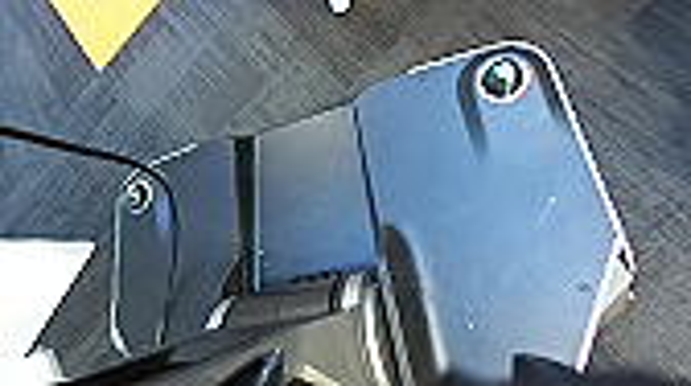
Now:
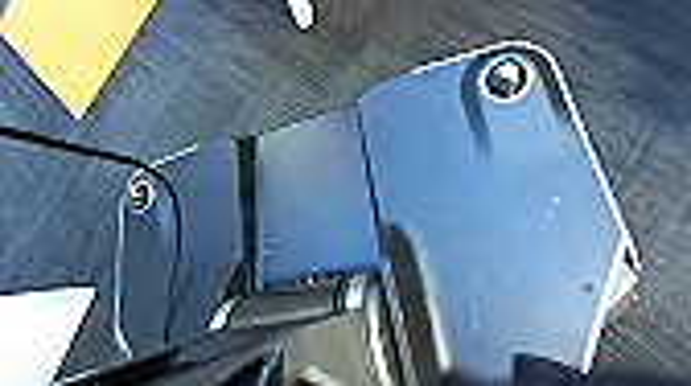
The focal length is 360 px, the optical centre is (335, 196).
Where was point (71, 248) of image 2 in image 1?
[77, 200]
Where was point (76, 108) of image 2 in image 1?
[97, 60]
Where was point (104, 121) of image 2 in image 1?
[124, 77]
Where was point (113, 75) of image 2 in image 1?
[138, 31]
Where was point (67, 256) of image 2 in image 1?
[72, 207]
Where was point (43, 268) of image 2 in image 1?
[47, 214]
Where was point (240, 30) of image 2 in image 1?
[273, 6]
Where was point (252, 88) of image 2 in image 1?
[277, 67]
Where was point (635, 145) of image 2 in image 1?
[658, 189]
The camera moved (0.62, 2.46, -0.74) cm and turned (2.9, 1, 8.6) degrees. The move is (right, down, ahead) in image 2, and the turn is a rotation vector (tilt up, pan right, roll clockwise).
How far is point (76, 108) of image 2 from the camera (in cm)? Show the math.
In image 1: (97, 60)
Lens distortion: small
Without the rotation = (97, 60) rotated by (-2.9, -1, -8.6) degrees = (75, 116)
Parallax in y = 116 - 108 = 8 px, too small to triangulate
Depth ≈ 108.1 cm
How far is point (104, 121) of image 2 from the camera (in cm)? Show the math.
In image 1: (124, 77)
Lens distortion: small
Without the rotation = (124, 77) rotated by (-2.9, -1, -8.6) degrees = (104, 129)
Parallax in y = 129 - 121 = 8 px, too small to triangulate
Depth ≈ 102.5 cm
